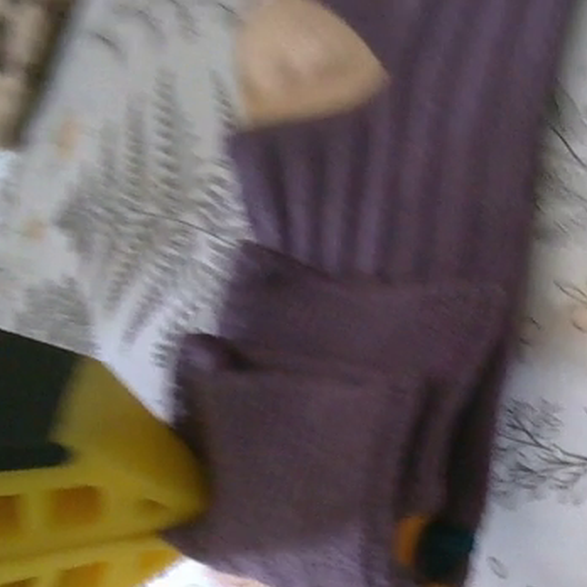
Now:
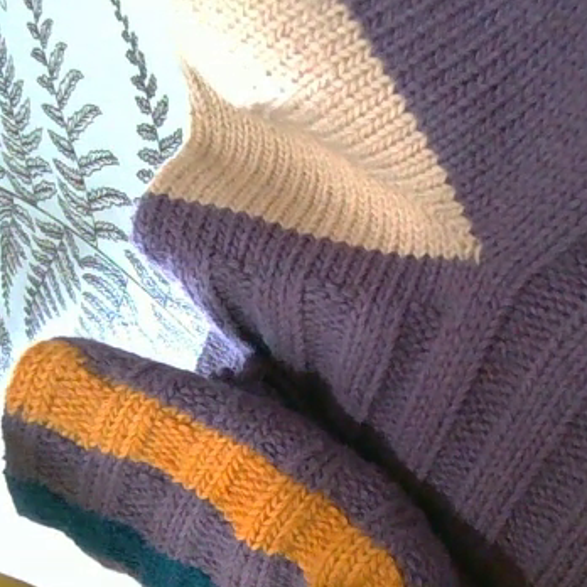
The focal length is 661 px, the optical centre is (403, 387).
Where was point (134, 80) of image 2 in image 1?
[221, 112]
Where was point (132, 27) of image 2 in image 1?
[225, 86]
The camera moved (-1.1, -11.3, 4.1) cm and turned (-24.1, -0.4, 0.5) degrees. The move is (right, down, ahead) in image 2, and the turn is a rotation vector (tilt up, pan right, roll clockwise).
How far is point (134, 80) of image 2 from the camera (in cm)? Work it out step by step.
Match in image 1: (221, 112)
Lens distortion: small
Corrected for the turn = (221, 112) rotated by (24.1, 0.4, -0.5) degrees = (160, -310)
Parallax in y = -310 - 80 = -390 px
Pixels from centre = -310 - 387 = -697 px
Depth = (focal length * move down - pixels from centre * move ahead) / parallax = (661 * (-11.3) - (-697) * 4.1) / (-390) = (-7469.3 - (-2857.7)) / (-390) = -4611.6 / (-390) = 11.8 cm
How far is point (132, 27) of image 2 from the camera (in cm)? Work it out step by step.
Match in image 1: (225, 86)
Lens distortion: small
Corrected for the turn = (225, 86) rotated by (24.1, 0.4, -0.5) degrees = (159, -358)
Parallax in y = -358 - 27 = -385 px
Pixels from centre = -358 - 387 = -745 px
Depth = (focal length * move down - pixels from centre * move ahead) / parallax = (661 * (-11.3) - (-745) * 4.1) / (-385) = (-7469.3 - (-3054.5)) / (-385) = -4414.8 / (-385) = 11.5 cm
